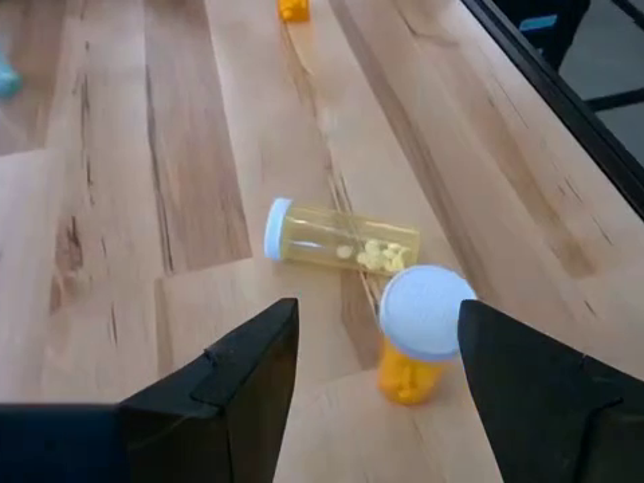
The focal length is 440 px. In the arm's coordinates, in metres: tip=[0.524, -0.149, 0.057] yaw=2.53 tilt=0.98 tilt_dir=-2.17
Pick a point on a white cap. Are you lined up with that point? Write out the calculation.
White cap: at (421, 334)
Where the gripper would land, going straight down: (387, 328)
Offset right in the picture ≈ 0.008 m
Offset up in the picture ≈ -0.001 m
Picture right, in the arm's axes = (cos(yaw), sin(yaw)) = (cos(2.53), sin(2.53)) = (-0.819, 0.574)
Picture up, in the arm's axes = (-sin(yaw), cos(yaw)) = (-0.574, -0.819)
Move = offset right · picture right + offset up · picture up = 0.008 · (-0.819, 0.574) + (-0.001) · (-0.574, -0.819) = (-0.006, 0.005) m
Goal = tip + move = (0.524, -0.149) + (-0.006, 0.005) = (0.518, -0.144) m
Distance to move = √((-0.006)² + 0.005²) = 0.008 m
Lined up (within 0.02 m)? 0.008 < 0.02, so yes
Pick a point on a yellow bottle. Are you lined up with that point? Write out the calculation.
Yellow bottle: at (338, 242)
Where the gripper would land, going straight down: (387, 328)
Offset right in the picture ≈ -0.016 m
Offset up in the picture ≈ 0.068 m
Picture right, in the arm's axes = (cos(yaw), sin(yaw)) = (cos(2.53), sin(2.53)) = (-0.819, 0.574)
Picture up, in the arm's axes = (-sin(yaw), cos(yaw)) = (-0.574, -0.819)
Move = offset right · picture right + offset up · picture up = -0.016 · (-0.819, 0.574) + 0.068 · (-0.574, -0.819) = (-0.026, -0.065) m
Goal = tip + move = (0.524, -0.149) + (-0.026, -0.065) = (0.498, -0.214) m
Distance to move = √((-0.026)² + (-0.065)²) = 0.070 m
Lined up (within 0.02 m)? 0.070 ≥ 0.02, so no
